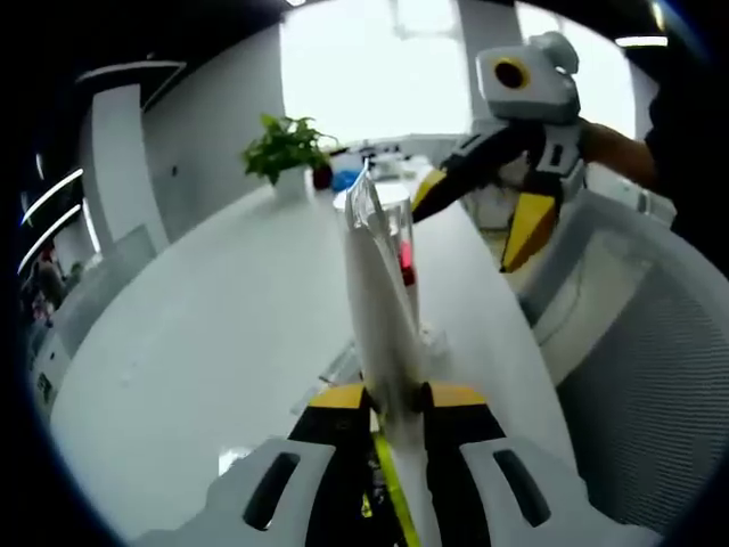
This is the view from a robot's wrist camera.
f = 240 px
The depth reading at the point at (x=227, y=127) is 1695 millimetres.
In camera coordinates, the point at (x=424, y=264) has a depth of 367 millimetres.
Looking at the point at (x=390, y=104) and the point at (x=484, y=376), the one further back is the point at (x=390, y=104).
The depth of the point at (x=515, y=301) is 276 millimetres.
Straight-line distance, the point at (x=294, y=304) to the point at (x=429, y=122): 2163 millimetres.
